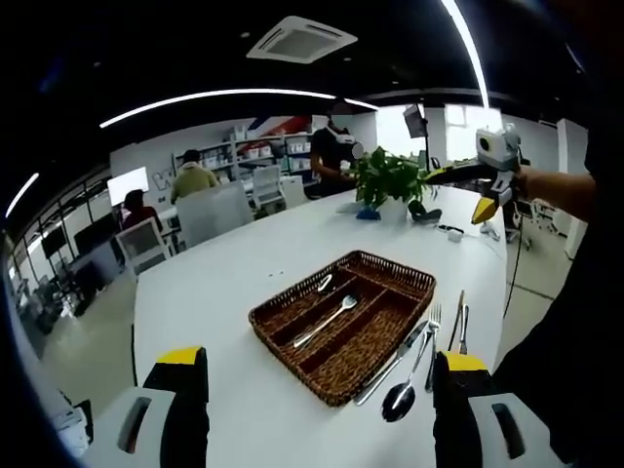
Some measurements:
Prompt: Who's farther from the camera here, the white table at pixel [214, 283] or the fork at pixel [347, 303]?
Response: the white table

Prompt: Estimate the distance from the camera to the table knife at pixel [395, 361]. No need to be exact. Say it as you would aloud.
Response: thirty-one centimetres

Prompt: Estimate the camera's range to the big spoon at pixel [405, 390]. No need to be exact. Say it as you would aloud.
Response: twenty-five centimetres

